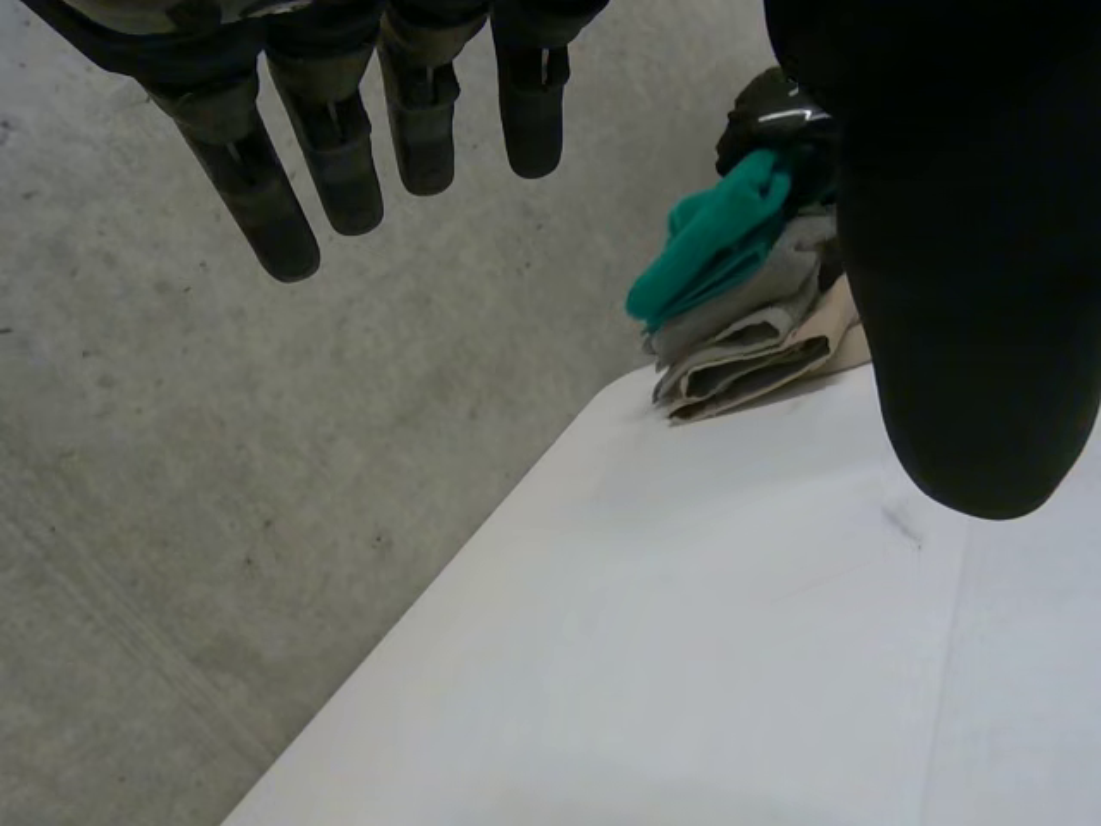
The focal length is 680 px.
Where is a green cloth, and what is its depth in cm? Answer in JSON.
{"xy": [725, 228], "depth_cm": 59.8}
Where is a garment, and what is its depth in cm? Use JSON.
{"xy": [793, 262], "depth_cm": 56.3}
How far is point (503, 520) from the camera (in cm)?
77.9
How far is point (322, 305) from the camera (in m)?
0.74
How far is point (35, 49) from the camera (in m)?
0.60
